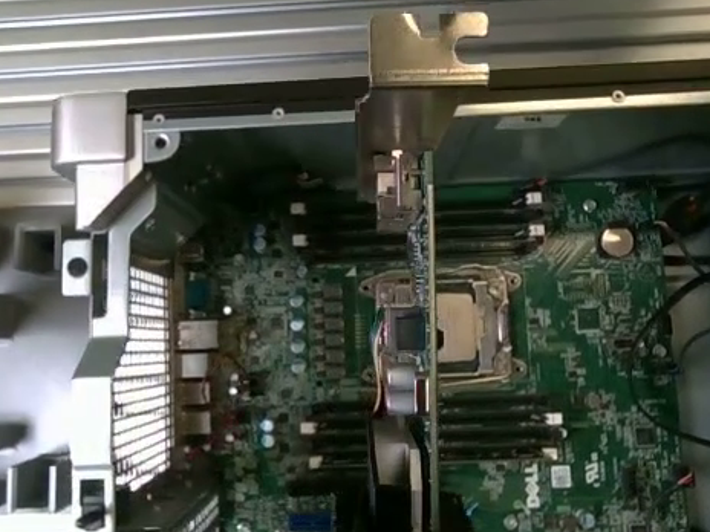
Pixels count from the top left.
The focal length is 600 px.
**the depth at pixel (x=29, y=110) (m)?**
roughly 0.43 metres

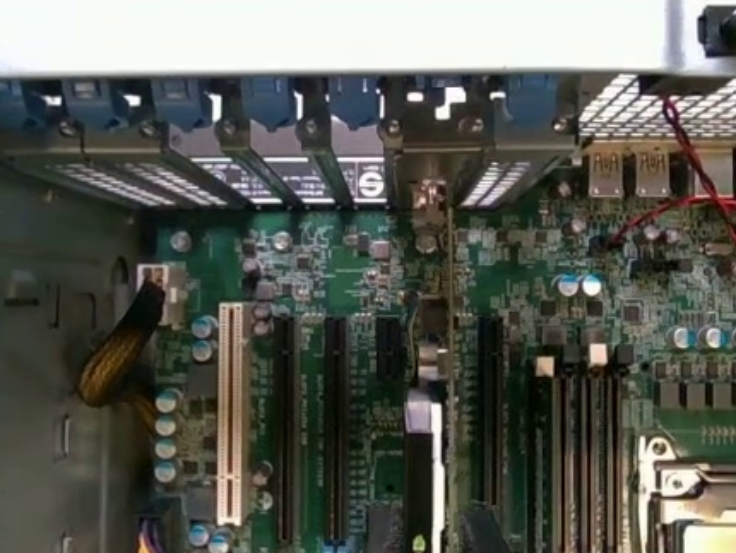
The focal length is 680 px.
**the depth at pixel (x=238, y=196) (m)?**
roughly 0.25 metres

